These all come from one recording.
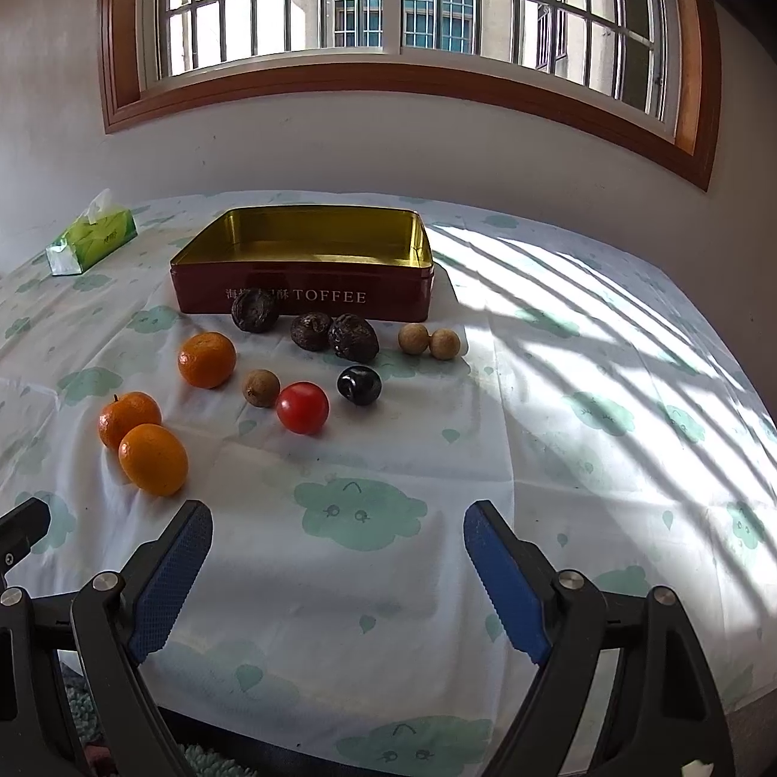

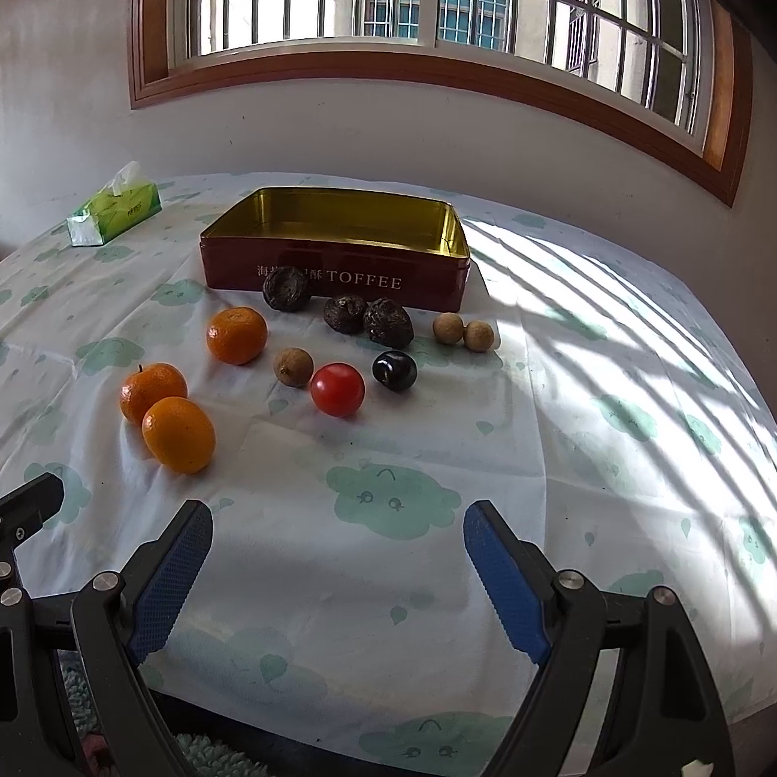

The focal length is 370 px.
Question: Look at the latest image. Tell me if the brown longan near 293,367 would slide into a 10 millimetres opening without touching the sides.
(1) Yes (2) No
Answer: (2)

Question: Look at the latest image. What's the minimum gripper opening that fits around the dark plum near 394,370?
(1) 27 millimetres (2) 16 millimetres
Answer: (1)

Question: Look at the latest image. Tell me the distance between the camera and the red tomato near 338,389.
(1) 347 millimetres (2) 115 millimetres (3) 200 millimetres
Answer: (3)

